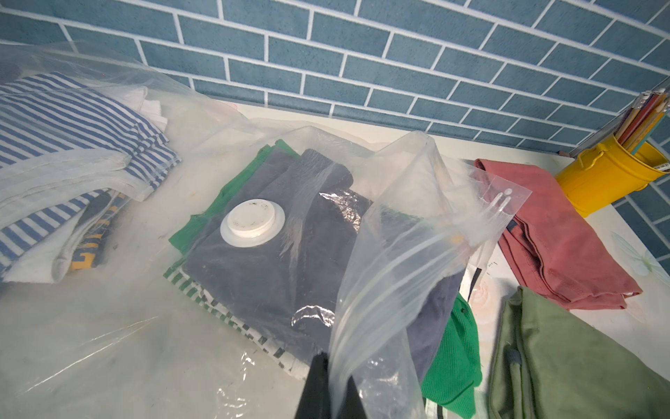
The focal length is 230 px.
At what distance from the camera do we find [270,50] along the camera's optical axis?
1.185 feet

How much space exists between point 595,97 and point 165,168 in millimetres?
784

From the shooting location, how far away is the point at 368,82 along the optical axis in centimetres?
41.3

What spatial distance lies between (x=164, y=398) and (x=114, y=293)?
10.0 centimetres

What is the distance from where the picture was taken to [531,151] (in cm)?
53.9

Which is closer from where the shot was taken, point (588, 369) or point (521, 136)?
point (588, 369)

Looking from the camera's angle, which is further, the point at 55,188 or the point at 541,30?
the point at 541,30

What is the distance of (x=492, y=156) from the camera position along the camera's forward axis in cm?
49.1

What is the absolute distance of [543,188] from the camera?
0.403 meters

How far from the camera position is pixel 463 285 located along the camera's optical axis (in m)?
0.304

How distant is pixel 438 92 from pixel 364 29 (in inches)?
7.12

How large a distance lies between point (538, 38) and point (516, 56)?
0.032 meters

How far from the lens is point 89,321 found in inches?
8.03

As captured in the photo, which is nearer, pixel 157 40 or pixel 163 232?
pixel 163 232

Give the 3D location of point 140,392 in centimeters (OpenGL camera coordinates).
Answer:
(-15.1, -13.4, -18.8)

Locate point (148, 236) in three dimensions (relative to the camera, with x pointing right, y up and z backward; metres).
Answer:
(-0.189, -0.021, -0.247)

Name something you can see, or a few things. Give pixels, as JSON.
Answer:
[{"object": "clear vacuum bag", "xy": [399, 225]}]

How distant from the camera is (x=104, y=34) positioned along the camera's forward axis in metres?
0.328
